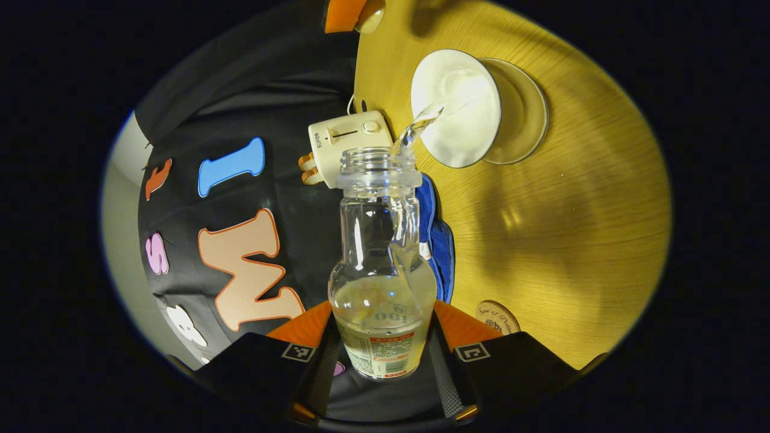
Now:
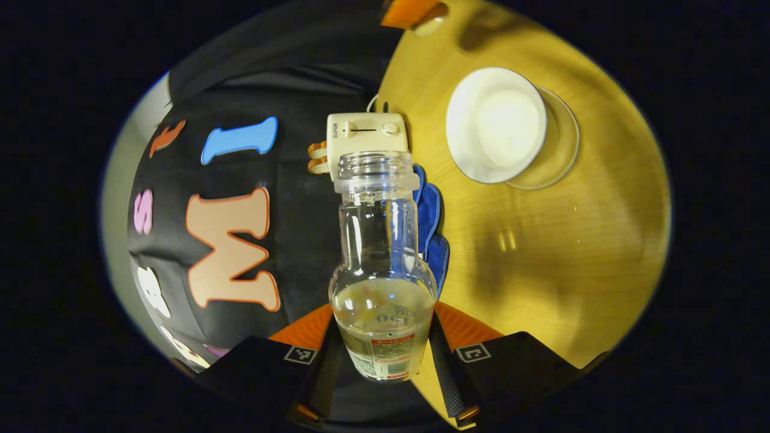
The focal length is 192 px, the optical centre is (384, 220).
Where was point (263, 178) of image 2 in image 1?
[263, 199]
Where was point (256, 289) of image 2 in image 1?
[281, 305]
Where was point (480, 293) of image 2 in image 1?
[490, 273]
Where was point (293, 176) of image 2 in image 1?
[291, 191]
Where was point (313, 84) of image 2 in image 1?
[287, 98]
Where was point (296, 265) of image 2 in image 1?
[315, 275]
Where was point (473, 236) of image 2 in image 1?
[471, 217]
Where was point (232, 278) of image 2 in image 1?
[257, 299]
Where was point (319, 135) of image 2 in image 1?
[305, 147]
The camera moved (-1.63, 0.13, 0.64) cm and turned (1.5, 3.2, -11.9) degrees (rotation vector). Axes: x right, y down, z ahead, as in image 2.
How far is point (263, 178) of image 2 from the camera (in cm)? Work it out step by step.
Same point in image 1: (263, 199)
Lens distortion: too large to triangulate
Estimated depth ≈ 46.6 cm
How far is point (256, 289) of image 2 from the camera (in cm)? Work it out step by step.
Same point in image 1: (281, 305)
Lens distortion: too large to triangulate
Estimated depth ≈ 41.2 cm
